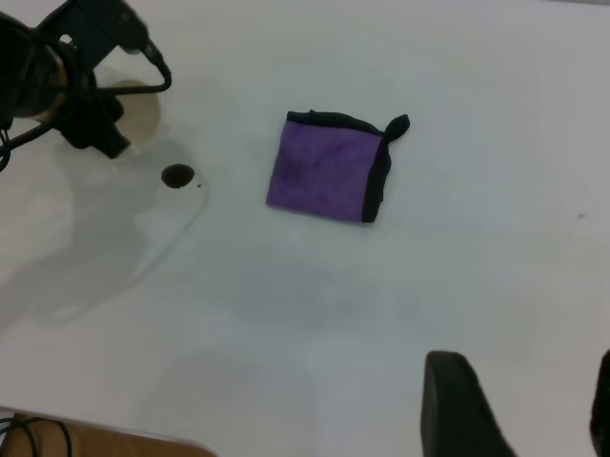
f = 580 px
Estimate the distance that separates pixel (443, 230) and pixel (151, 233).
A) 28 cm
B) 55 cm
A
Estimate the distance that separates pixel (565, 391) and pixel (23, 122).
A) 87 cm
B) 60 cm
B
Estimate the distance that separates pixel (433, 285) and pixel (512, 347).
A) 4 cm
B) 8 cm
B
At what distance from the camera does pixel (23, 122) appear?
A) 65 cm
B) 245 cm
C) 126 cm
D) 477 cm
A
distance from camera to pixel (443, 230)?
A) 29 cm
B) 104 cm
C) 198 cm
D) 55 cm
D
